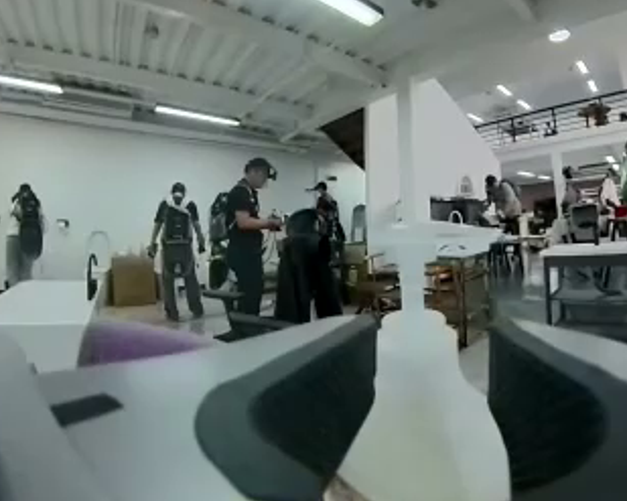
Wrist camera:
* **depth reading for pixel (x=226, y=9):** 8 ft.
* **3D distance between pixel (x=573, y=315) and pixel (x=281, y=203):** 15 ft.
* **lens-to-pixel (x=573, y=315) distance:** 6 ft.
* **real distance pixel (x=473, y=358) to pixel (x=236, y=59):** 12 ft.
